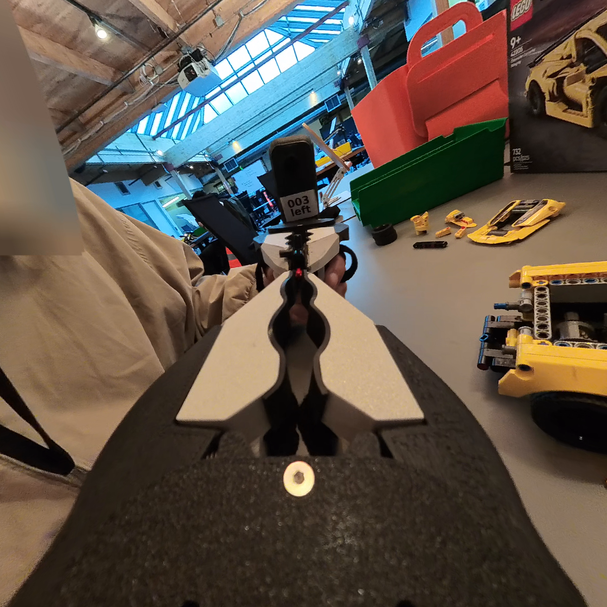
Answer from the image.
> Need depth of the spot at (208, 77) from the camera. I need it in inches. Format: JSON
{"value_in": 155.0}
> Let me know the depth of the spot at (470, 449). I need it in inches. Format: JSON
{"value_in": 2.3}
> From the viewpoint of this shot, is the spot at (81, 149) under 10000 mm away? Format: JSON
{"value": true}
